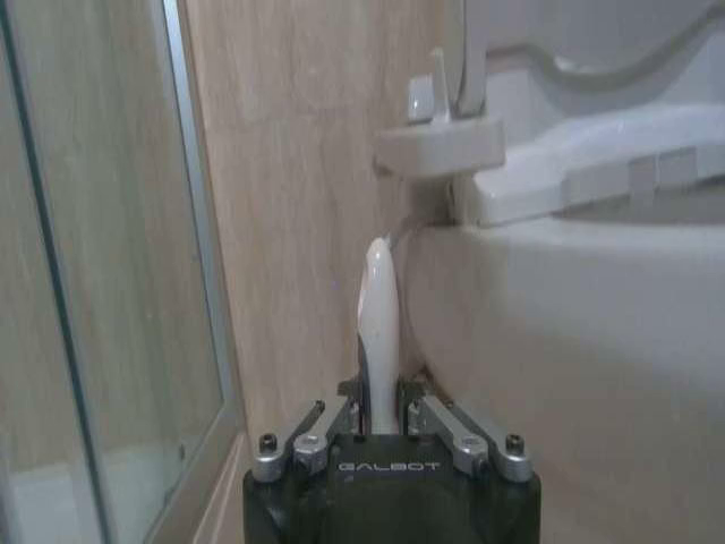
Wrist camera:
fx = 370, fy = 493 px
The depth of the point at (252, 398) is 67.1 centimeters.
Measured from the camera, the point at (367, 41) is 68.9 centimeters away.
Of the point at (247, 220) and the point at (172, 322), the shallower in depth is the point at (172, 322).
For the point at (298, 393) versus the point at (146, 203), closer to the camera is the point at (146, 203).
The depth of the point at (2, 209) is 27.8 centimeters.
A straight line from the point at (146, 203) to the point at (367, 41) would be 44.1 centimeters long.
